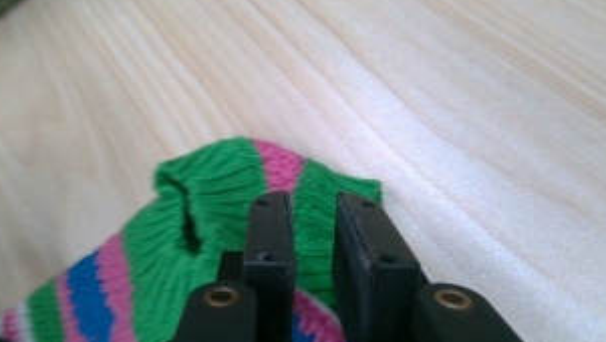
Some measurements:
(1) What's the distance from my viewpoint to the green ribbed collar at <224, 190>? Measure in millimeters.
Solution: 121mm
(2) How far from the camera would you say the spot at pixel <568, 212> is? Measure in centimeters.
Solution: 13.1cm
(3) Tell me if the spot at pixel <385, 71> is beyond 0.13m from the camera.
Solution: yes
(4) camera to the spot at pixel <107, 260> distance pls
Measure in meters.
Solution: 0.144m
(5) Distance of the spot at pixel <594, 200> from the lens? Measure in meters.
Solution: 0.131m
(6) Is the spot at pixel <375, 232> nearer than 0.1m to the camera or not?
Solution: yes
